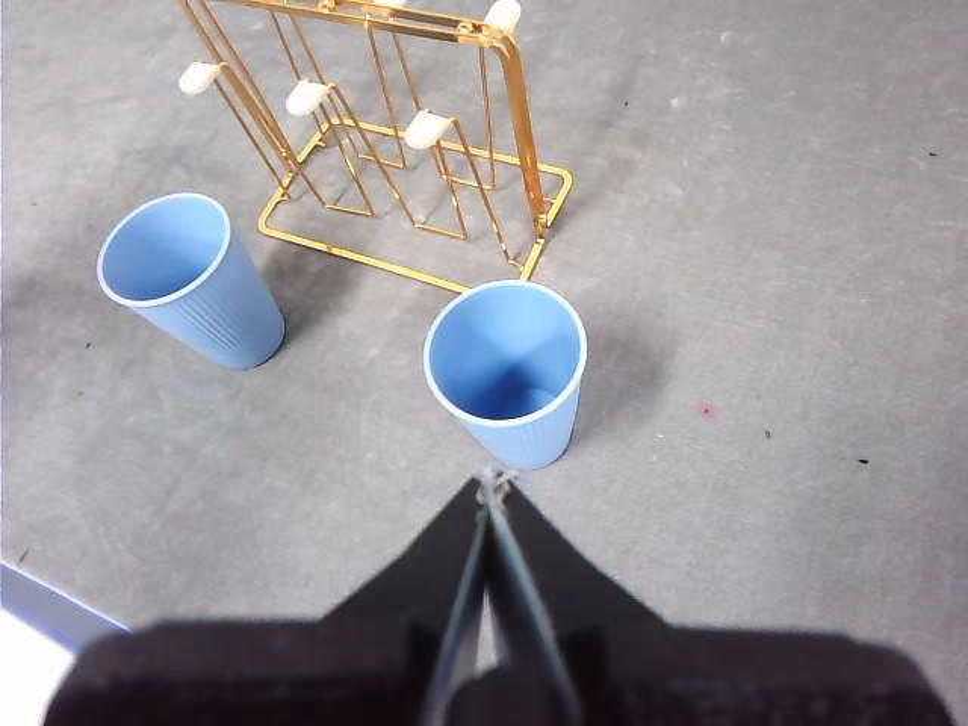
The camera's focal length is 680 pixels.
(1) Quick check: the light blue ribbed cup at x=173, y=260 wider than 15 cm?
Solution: no
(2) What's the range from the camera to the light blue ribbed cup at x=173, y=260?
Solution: 46.0 cm
